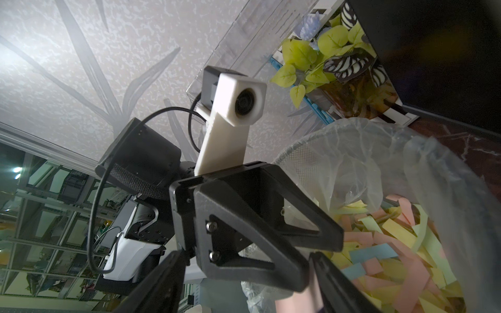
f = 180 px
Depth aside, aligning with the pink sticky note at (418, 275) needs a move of 24 centimeters right and 16 centimeters down.
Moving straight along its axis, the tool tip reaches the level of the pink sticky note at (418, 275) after 9 centimeters.
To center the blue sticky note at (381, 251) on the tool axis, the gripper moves 22 centimeters right and 17 centimeters down.
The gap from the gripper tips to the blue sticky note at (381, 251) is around 31 centimeters.
